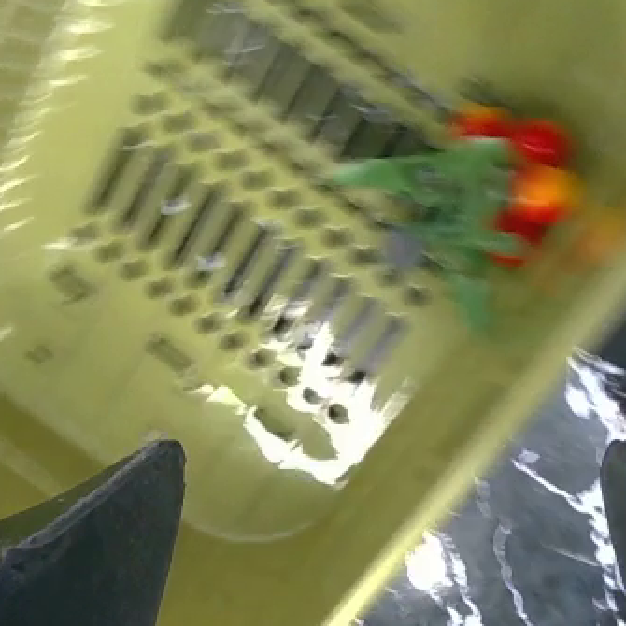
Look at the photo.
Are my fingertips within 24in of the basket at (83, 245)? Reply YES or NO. YES.
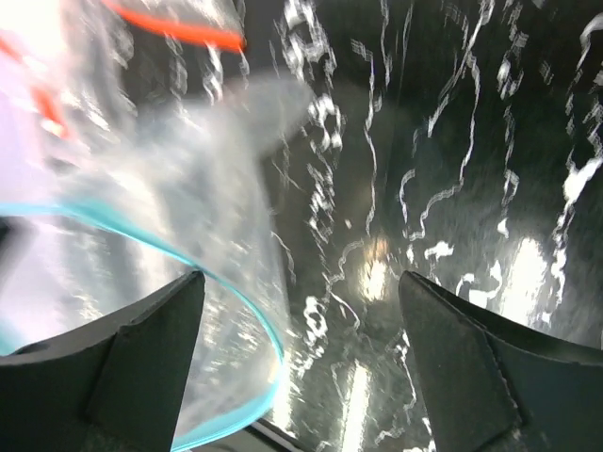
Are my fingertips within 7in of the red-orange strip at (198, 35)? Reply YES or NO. NO.
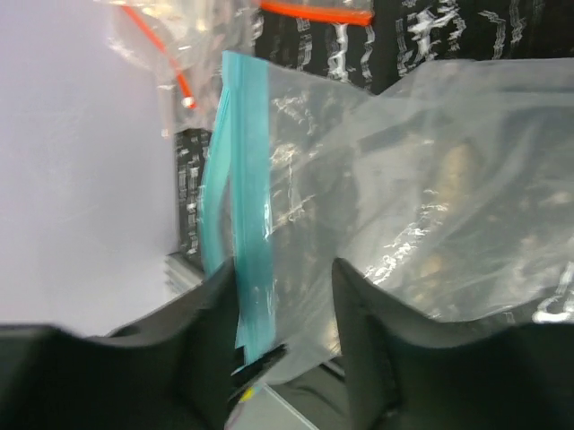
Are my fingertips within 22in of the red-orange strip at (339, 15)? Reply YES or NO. YES.
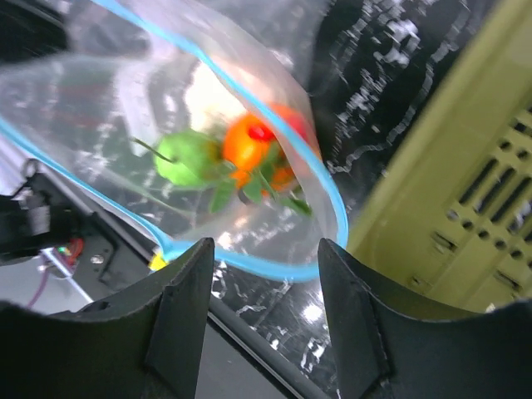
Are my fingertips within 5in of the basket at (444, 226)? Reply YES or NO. NO.
